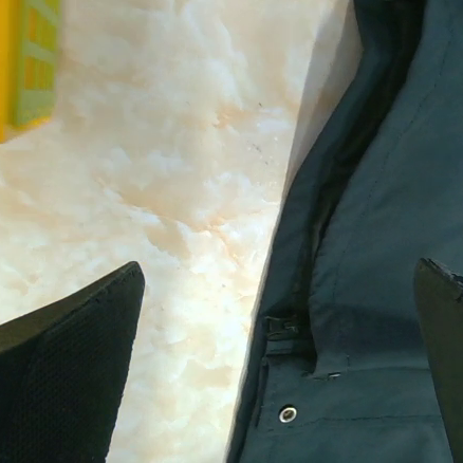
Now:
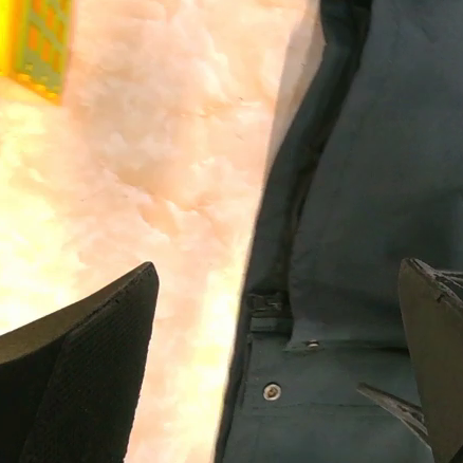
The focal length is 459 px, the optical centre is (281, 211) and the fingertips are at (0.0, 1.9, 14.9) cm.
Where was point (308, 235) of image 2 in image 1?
[331, 256]
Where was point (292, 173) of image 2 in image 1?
[314, 188]
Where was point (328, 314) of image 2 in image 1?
[351, 342]
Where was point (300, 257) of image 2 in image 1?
[321, 280]
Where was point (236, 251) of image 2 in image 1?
[251, 271]
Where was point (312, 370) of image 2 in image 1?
[330, 392]
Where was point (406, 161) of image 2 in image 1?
[437, 172]
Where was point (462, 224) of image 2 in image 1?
out of view
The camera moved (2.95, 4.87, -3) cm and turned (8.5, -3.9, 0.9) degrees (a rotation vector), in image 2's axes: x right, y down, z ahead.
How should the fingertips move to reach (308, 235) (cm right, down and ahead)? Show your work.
Match in image 1: (331, 256)
Lens distortion: small
Corrected for the turn = (331, 256) rotated by (-8.5, 3.9, -0.9) degrees = (366, 326)
Parallax in y = 326 − 235 = 91 px
Pixels from centre = 326 − 211 = 115 px
Depth = (focal length × move down − pixels from centre × move ahead) ÷ parallax = (459 × 4.87 − 115 × (-3)) ÷ 91 = (2235.33 − (-345)) ÷ 91 = 2580.33 ÷ 91 = 28.4 cm
Right of the camera = (x − centre x) × depth ÷ focal length = (308 − 281) × 28.4 ÷ 459 = 1.7 cm
Down from the camera = (y − centre y) × depth ÷ focal length = (235 − 211) × 28.4 ÷ 459 = 1.5 cm
Offset = (right, down, depth) − fingertips = (1.7, 1.5, 28.4) − (0.0, 1.9, 14.9) = (1.7, -0.4, 13.5) cm
Between the fingers? no
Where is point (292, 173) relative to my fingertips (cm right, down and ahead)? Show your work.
Match in image 1: (314, 188)
Lens distortion: small
Corrected for the turn = (314, 188) rotated by (-8.5, 3.9, -0.9) degrees = (346, 256)
Parallax in y = 256 − 173 = 83 px
Pixels from centre = 256 − 211 = 45 px
Depth = (focal length × move down − pixels from centre × move ahead) ÷ parallax = (459 × 4.87 − 45 × (-3)) ÷ 83 = (2235.33 − (-135)) ÷ 83 = 2370.33 ÷ 83 = 28.6 cm
Right of the camera = (x − centre x) × depth ÷ focal length = (292 − 281) × 28.6 ÷ 459 = 0.7 cm
Down from the camera = (y − centre y) × depth ÷ focal length = (173 − 211) × 28.6 ÷ 459 = -2.4 cm
Offset = (right, down, depth) − fingertips = (0.7, -2.4, 28.6) − (0.0, 1.9, 14.9) = (0.7, -4.3, 13.7) cm
Between the fingers? no
